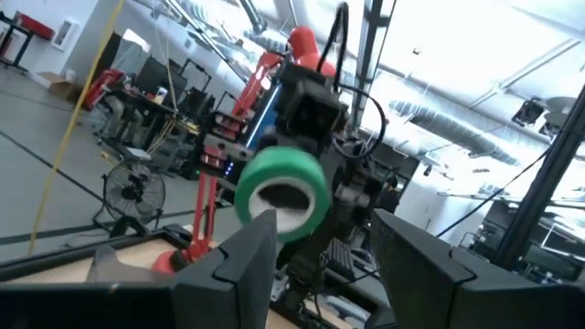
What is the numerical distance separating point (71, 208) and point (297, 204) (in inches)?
111.05

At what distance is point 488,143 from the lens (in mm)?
4149

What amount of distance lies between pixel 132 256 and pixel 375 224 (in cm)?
64.4

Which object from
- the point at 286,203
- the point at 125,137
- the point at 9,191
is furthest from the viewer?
the point at 125,137

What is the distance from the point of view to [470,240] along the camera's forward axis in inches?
190.28

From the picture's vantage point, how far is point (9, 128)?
314.2 cm

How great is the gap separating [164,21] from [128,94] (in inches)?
65.42

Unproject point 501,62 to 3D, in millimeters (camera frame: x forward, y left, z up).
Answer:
(3214, -2268, 1152)

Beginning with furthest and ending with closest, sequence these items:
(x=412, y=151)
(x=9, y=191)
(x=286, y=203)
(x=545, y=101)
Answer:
(x=412, y=151) → (x=545, y=101) → (x=9, y=191) → (x=286, y=203)

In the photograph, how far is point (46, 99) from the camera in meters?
4.785

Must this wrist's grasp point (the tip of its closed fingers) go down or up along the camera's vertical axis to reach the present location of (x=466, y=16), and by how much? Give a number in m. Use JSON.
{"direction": "up", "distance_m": 1.522}

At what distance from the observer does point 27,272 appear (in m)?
0.429

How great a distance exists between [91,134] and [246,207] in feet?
18.101

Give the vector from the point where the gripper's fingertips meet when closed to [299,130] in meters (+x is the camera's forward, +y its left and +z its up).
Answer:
(0.188, 0.006, 0.056)

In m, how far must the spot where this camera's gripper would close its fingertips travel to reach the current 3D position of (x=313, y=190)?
0.091

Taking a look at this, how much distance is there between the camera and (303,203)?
0.207 m

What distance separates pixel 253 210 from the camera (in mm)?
199

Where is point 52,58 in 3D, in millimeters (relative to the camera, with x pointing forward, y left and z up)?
(5168, 4279, 1934)

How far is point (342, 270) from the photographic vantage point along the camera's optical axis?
1006mm

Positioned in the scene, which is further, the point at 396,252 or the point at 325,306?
the point at 325,306

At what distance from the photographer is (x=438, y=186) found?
15.997 feet

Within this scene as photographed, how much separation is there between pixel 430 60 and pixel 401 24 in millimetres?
644

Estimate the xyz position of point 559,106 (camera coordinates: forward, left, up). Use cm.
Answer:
(324.7, -294.0, 67.7)

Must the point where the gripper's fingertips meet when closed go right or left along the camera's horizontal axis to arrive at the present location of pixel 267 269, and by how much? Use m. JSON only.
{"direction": "left", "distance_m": 0.018}

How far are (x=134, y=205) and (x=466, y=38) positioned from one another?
3.680 meters

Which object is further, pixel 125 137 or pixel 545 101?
pixel 125 137

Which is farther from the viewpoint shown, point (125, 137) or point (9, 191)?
point (125, 137)
